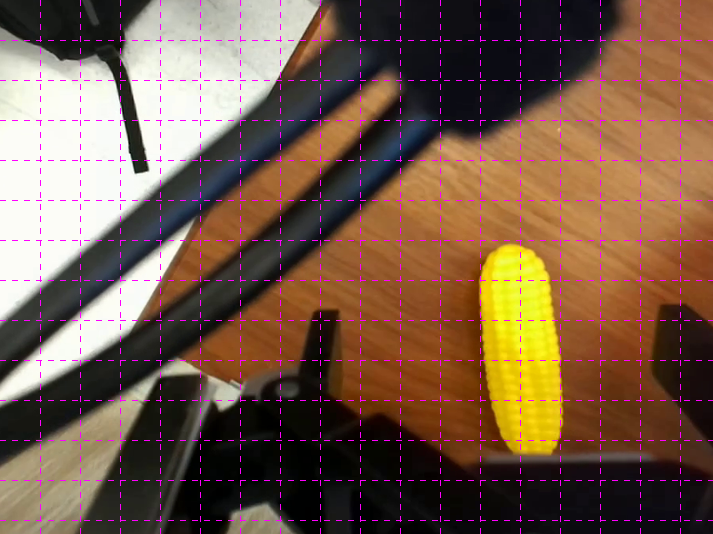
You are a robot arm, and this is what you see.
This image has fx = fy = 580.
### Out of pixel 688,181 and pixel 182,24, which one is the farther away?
Pixel 182,24, by depth.

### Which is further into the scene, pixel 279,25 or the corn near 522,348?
Pixel 279,25 is further away.

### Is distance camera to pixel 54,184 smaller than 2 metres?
Yes

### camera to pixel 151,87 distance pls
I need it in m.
Estimated at 1.05 metres.

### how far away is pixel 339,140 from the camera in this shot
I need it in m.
Pixel 339,140 sits about 0.25 metres away.

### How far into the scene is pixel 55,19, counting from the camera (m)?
I'd estimate 0.91 metres.

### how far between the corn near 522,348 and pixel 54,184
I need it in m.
roughly 1.04 metres

